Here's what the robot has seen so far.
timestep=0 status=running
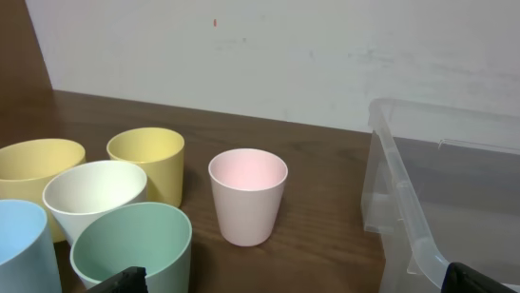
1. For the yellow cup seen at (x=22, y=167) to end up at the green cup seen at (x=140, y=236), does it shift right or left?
Right
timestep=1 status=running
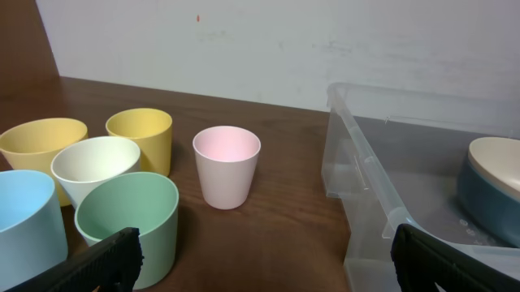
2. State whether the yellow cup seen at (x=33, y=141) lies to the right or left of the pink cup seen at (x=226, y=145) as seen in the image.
Left
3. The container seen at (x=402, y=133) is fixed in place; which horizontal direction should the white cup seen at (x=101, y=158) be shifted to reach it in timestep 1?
Right
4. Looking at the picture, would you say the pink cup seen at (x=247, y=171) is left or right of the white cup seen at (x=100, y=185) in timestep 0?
Right
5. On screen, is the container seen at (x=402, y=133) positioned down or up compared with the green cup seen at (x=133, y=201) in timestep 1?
Up
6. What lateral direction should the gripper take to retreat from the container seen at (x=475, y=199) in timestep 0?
Left
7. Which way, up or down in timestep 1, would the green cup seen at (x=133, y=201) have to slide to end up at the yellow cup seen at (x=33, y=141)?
Up
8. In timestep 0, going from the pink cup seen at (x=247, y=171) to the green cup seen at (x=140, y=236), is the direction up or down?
Down
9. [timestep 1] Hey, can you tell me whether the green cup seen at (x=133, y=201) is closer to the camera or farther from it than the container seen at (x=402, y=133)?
Closer
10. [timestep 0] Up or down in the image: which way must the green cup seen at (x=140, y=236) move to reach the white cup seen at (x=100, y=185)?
Up
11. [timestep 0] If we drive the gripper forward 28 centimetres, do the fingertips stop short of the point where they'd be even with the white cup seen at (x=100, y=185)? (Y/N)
N
